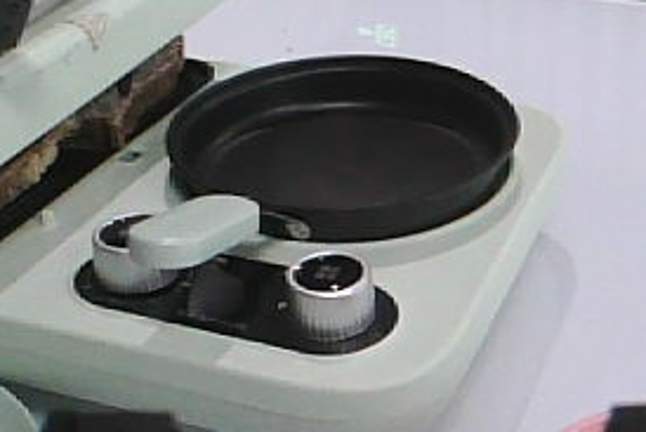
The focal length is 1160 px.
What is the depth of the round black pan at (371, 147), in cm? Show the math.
Real size ≈ 15.6 cm
Opposite edges: (168, 148), (510, 148)
Apparent size = 510 - 168 = 342 px
Distance from the camera = focal length · real size / apparent size = 1160 · 15.6 / 342 = 52.9 cm
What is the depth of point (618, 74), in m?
0.780
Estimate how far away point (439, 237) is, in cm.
48.0
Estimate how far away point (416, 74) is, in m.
0.595
